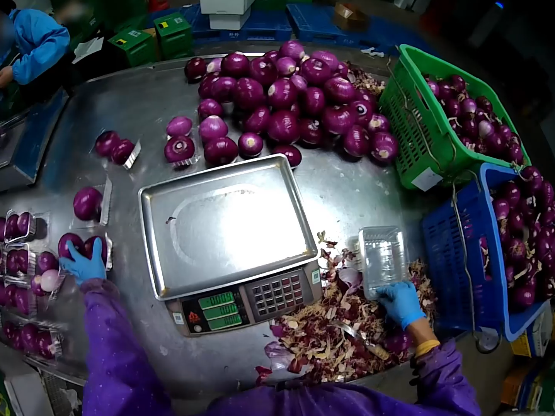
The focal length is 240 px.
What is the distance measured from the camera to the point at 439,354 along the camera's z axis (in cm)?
29.8

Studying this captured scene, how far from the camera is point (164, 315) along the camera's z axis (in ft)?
1.597

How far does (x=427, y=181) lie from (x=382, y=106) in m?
0.351

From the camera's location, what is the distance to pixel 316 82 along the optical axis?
624 millimetres

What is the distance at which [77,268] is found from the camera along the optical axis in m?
0.391

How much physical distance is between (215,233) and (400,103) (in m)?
0.661

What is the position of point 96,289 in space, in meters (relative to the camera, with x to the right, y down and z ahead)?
(-0.353, 0.157, 0.346)

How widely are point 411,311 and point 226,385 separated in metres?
0.459

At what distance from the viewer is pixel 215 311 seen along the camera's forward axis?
45.9 cm

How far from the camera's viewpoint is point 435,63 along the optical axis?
1.862ft

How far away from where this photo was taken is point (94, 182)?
1.882ft

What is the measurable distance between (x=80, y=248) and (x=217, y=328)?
0.379m

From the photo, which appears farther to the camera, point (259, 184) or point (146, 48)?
point (146, 48)

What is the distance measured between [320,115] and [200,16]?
267.6cm

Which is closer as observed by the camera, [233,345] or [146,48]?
[233,345]

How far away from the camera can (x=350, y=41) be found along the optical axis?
226.7 cm

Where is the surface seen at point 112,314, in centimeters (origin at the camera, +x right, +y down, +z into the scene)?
(-31.3, 20.1, 33.9)

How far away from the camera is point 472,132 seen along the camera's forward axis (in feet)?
2.067

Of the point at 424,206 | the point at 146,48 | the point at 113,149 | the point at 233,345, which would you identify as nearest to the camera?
the point at 233,345

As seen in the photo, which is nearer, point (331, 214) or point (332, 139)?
point (331, 214)

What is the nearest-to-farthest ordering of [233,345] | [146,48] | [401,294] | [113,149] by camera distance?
[401,294] < [233,345] < [113,149] < [146,48]

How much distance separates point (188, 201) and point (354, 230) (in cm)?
42.7

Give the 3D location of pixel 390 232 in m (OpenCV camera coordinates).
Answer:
(0.318, 0.069, 0.616)
